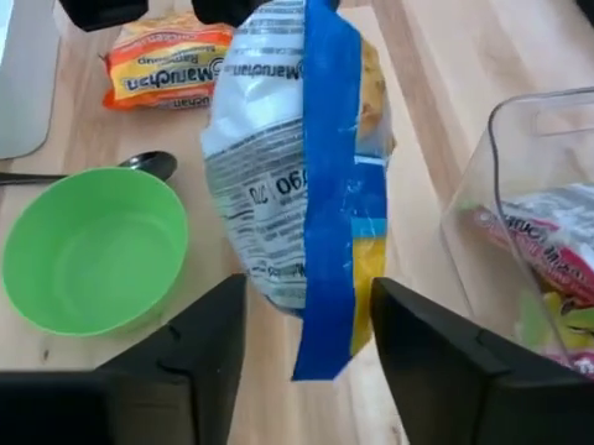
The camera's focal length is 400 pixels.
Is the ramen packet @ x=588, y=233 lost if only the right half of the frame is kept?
No.

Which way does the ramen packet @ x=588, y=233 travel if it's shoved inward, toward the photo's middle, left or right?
Left.

